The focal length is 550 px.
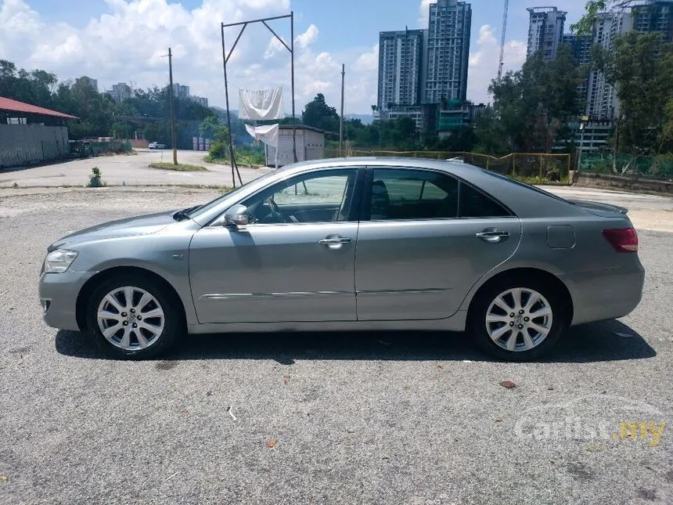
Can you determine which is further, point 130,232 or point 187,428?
point 130,232

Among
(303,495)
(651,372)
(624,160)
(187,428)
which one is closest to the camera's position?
(303,495)

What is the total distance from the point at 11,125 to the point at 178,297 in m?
37.3

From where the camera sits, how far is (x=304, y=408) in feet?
12.0

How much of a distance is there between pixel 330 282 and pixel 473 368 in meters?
1.31

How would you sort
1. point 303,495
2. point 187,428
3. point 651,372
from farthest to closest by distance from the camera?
1. point 651,372
2. point 187,428
3. point 303,495

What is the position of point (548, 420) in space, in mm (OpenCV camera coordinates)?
(1350, 1073, 3514)

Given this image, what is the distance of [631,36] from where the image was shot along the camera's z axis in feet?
101

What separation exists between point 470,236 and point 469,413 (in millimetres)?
1386

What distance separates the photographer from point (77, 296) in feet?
14.4

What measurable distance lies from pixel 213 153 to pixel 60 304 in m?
51.4

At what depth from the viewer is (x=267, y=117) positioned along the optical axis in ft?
74.0

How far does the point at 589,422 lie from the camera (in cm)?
349

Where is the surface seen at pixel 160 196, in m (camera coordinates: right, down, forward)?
(-5.66, -1.81, 17.67)

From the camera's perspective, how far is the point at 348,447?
3205 mm

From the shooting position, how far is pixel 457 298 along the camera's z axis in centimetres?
437

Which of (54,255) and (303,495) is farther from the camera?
(54,255)

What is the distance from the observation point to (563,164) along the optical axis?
97.7ft

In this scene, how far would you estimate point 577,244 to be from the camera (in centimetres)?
434

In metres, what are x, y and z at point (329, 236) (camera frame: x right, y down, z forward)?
(-0.06, -0.12, 4.30)

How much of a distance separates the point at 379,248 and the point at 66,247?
2.51 m

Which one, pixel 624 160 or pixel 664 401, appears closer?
pixel 664 401

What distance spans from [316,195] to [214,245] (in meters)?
0.99
